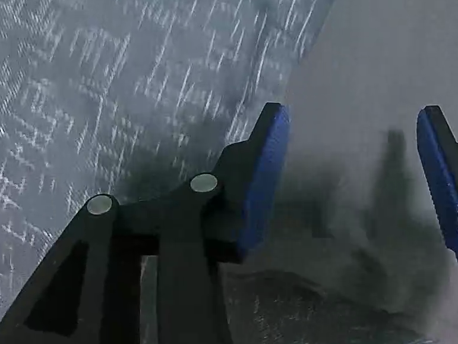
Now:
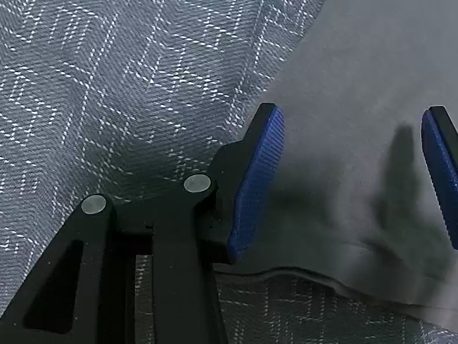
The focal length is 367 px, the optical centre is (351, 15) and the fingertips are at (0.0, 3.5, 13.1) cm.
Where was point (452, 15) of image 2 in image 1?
[452, 36]
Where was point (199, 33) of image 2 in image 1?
[203, 55]
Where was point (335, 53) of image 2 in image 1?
[335, 72]
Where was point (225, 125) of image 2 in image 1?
[226, 138]
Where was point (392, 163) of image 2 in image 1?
[386, 176]
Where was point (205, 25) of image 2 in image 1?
[209, 47]
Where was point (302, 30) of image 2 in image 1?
[302, 53]
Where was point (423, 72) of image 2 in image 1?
[421, 88]
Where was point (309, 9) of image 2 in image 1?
[309, 32]
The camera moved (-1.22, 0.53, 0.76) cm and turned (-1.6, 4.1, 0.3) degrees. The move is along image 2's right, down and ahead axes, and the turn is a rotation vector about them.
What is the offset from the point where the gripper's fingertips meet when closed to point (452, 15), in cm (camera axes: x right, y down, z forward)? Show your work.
In image 1: (452, 36)
Lens distortion: small
With the camera's turn undone = (452, 36) rotated by (1.6, -4.1, -0.3) degrees = (424, 25)
Disparity in x = 424 - 452 = -28 px
Pixels from centre = 424 - 351 = 73 px
Depth = (focal length * move right - pixels from centre * move ahead) / disparity = (367 * (-1.22) - 73 * 0.76) / (-28) = (-447.74 - 55.48) / (-28) = -503.22 / (-28) = 18.0 cm
Right of the camera = (x - centre x) * depth / focal length = (452 - 351) * 18.0 / 367 = 5.0 cm
Down from the camera = (y - centre y) * depth / focal length = (15 - 15) * 18.0 / 367 = 0.0 cm
From the fingertips = (right, down, depth) - fingertips = (5.0, 0.0, 18.0) - (0.0, 3.5, 13.1) = (5.0, -3.5, 4.9) cm
Between the fingers? no
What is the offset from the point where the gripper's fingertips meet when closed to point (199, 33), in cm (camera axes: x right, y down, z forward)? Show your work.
In image 1: (203, 55)
Lens distortion: large, but it mostly cancels out here
With the camera's turn undone = (203, 55) rotated by (1.6, -4.1, -0.3) degrees = (172, 47)
Disparity in x = 172 - 199 = -27 px
Pixels from centre = 172 - 351 = -179 px
Depth = (focal length * move right - pixels from centre * move ahead) / disparity = (367 * (-1.22) - (-179) * 0.76) / (-27) = (-447.74 - (-136.04)) / (-27) = -311.7 / (-27) = 11.5 cm
Right of the camera ≈ -5.1 cm
Down from the camera ≈ 0.6 cm
From the fingertips = (right, down, depth) - fingertips = (-5.1, 0.6, 11.5) - (0.0, 3.5, 13.1) = (-5.1, -2.9, -1.6) cm
Between the fingers? no
